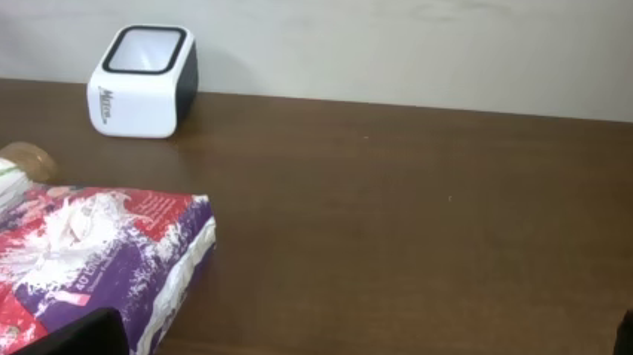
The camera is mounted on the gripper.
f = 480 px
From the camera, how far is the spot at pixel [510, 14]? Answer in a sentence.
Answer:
Its depth is about 54.1 centimetres.
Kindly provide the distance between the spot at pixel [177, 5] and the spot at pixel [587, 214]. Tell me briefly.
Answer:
About 51.0 centimetres.
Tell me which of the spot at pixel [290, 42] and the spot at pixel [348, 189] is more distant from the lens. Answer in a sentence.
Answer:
That would be the spot at pixel [290, 42].
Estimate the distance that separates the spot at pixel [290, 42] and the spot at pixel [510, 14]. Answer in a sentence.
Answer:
I get 26.7 centimetres.
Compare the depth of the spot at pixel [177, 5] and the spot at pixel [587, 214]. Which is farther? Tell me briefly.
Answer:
The spot at pixel [177, 5], by depth.
